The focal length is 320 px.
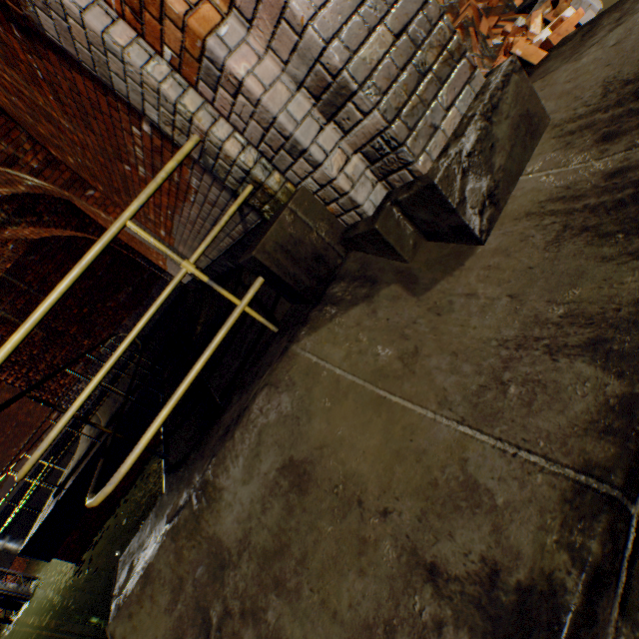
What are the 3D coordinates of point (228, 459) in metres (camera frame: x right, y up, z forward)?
(-0.44, -0.68, 1.54)

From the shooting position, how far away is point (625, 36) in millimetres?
1668

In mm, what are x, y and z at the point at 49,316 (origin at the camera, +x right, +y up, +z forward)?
(-7727, 100, 9141)

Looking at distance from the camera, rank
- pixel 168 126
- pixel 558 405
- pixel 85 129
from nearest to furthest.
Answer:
pixel 558 405, pixel 168 126, pixel 85 129

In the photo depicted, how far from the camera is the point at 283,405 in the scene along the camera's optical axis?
1.56 m

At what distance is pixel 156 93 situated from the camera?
1.64m

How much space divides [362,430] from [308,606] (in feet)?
1.96

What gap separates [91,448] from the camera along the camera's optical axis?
8.48 meters

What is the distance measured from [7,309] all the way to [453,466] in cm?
1185

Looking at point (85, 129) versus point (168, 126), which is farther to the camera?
point (85, 129)

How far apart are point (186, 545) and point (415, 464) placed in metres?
1.10

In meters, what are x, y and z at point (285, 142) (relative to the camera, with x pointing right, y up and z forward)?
(-0.17, 0.86, 1.55)

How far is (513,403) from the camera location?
1.00m

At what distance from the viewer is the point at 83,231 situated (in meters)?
8.99

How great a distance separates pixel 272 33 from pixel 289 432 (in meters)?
1.68

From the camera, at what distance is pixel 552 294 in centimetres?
112

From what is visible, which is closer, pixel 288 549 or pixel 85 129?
pixel 288 549

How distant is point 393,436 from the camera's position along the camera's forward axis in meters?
1.22

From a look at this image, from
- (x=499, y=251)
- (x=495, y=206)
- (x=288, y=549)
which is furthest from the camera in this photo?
(x=495, y=206)

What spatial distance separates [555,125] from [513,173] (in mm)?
385

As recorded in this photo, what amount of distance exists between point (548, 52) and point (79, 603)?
15.6 m

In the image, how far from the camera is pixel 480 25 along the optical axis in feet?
11.1

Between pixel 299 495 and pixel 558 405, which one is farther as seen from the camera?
pixel 299 495
